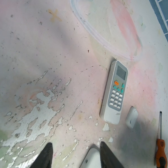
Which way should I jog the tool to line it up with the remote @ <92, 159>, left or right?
right
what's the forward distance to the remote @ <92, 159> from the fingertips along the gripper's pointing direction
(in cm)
5 centimetres
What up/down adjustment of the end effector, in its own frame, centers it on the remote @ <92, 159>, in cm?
down by 11 centimetres
